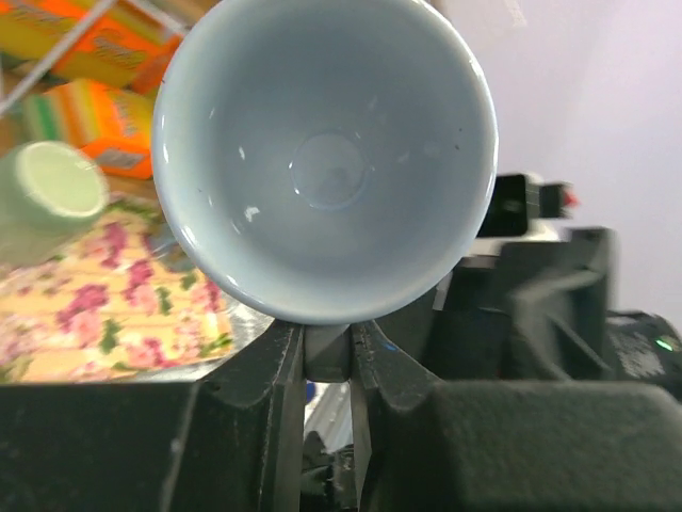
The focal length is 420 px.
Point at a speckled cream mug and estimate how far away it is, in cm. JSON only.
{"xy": [325, 143], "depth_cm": 13.9}
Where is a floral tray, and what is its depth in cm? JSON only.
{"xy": [117, 306], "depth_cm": 44.6}
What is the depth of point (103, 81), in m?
0.49
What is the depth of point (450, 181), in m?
0.12
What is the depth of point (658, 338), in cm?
24.5
